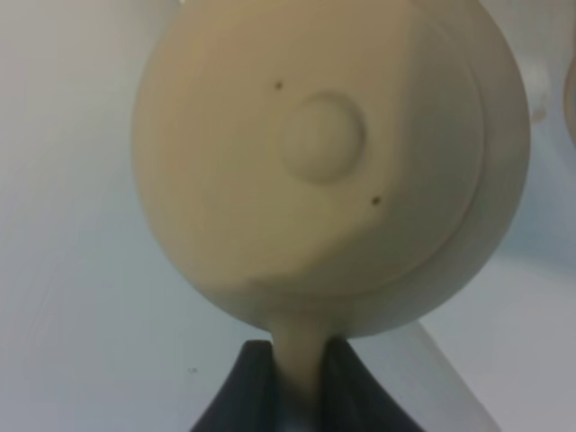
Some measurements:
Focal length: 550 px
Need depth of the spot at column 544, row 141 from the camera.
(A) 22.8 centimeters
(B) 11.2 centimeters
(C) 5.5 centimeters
A
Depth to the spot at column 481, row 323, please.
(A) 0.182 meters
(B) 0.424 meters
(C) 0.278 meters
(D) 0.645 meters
C
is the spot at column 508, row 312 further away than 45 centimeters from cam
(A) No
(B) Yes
A
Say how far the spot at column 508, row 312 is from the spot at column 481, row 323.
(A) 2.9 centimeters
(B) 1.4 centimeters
B
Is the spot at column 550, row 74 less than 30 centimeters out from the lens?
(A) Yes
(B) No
A
